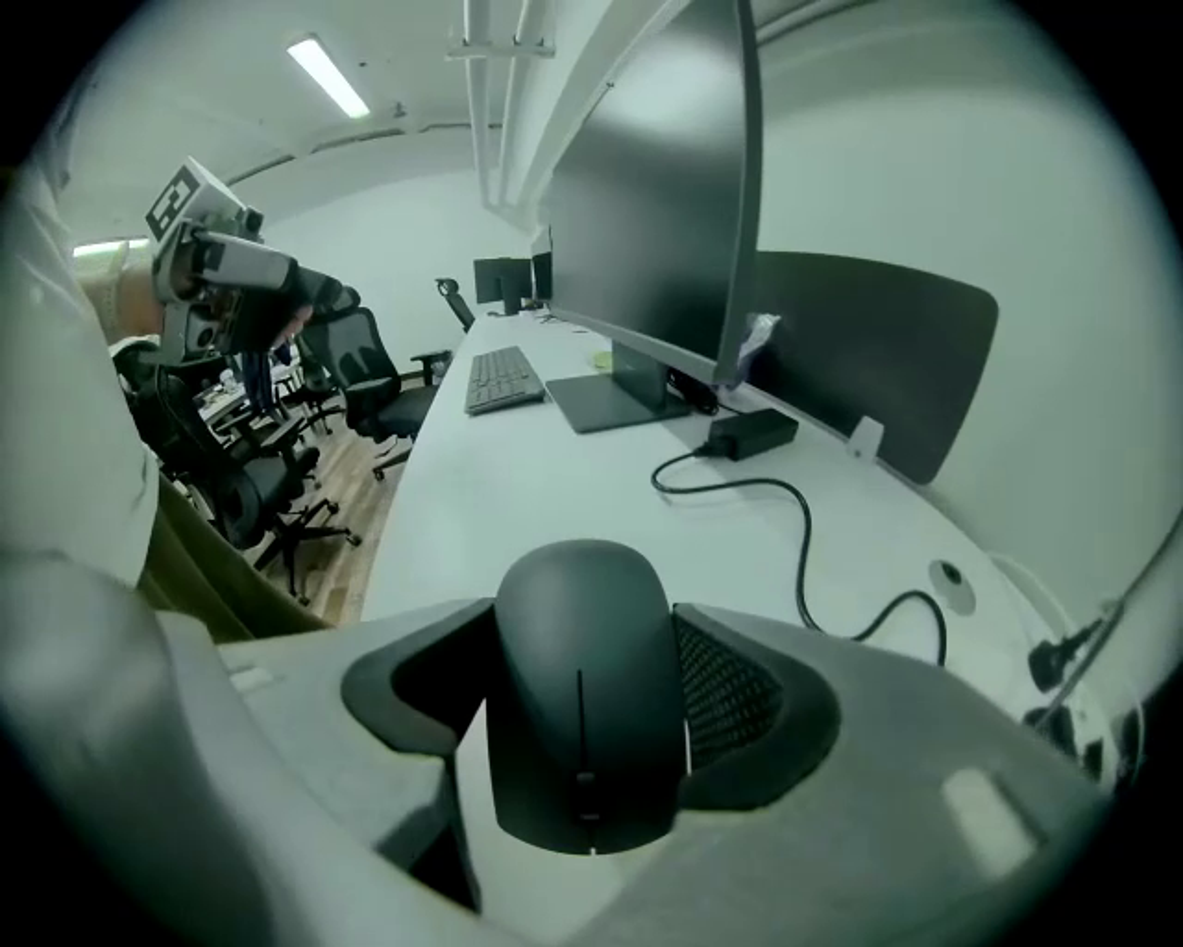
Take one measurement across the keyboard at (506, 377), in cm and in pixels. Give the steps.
Real span ≈ 12.5 cm
Edges: (470, 386), (533, 372)
Span in pixels = √((533 − 470)² + (386 − 372)²) = 65 px
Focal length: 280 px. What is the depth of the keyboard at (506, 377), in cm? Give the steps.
Distance = focal length × real span ÷ span in pixels = 280 × 12.5 ÷ 65 = 53.8 cm
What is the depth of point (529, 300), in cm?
208.3
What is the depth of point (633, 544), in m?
0.217
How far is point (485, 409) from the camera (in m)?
0.431
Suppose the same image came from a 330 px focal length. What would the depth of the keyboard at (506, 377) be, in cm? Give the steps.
Distance = focal length × real span ÷ span in pixels = 330 × 12.5 ÷ 65 = 63.5 cm
